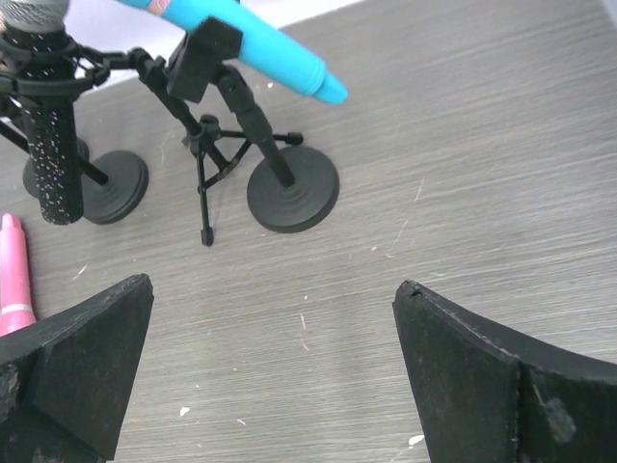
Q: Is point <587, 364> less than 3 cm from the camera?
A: No
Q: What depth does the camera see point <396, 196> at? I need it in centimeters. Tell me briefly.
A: It's about 45.5 cm away.
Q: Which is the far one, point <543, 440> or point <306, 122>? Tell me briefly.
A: Point <306, 122>, it's more distant.
